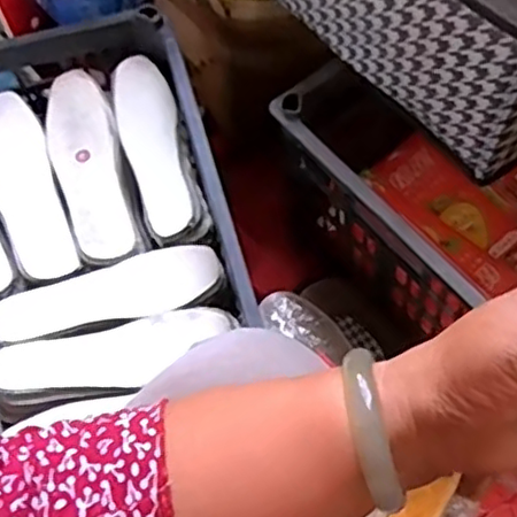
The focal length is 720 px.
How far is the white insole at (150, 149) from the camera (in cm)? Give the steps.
Edge pixels: (134, 55), (176, 239)
Actual size ≈ 19.7 cm
Apparent size = √((176 - 134)² + (239 - 55)²) = 189 px
Distance from the camera = focal length × actual size / apparent size = 720 × 19.7 / 189 = 75.0 cm
